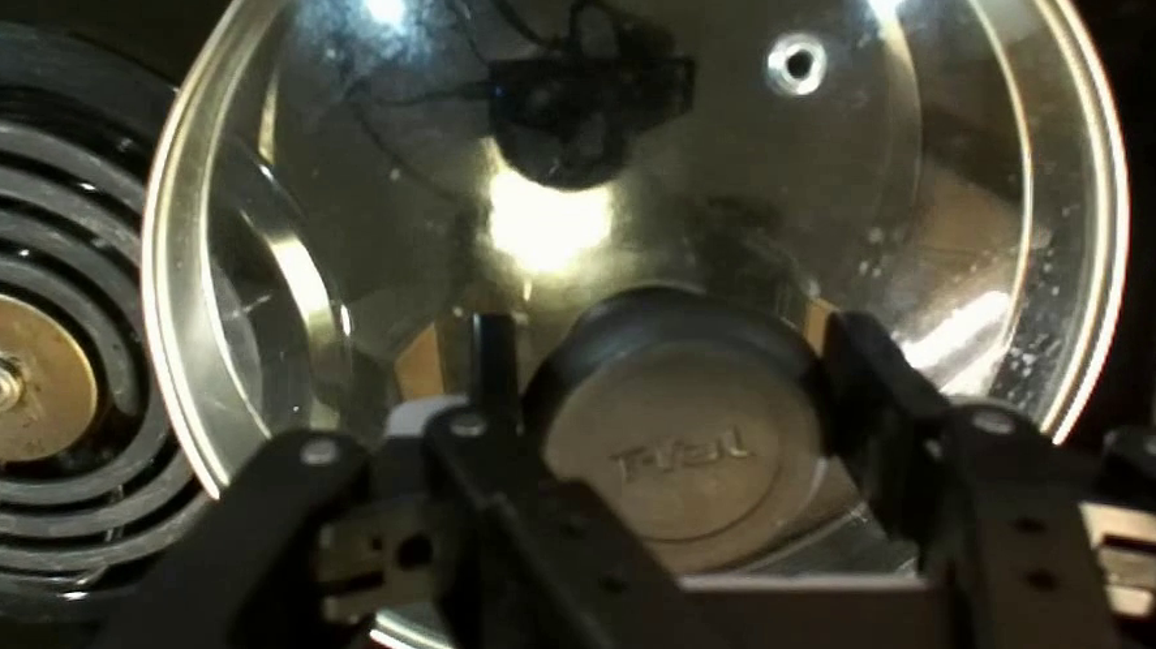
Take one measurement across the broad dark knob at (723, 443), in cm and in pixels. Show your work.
Actual size ~ 5.1 cm
Edge pixels: (579, 323), (808, 514)
Apparent size = sqrt((808 - 579)**2 + (514 - 323)**2) = 298 px
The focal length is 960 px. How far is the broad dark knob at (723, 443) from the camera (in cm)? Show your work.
Distance = focal length * actual size / apparent size = 960 * 5.1 / 298 = 16.4 cm
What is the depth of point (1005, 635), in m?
0.08
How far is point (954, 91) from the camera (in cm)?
20.6
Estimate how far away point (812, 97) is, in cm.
21.7
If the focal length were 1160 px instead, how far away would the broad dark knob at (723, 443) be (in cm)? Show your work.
Distance = focal length * actual size / apparent size = 1160 * 5.1 / 298 = 19.9 cm
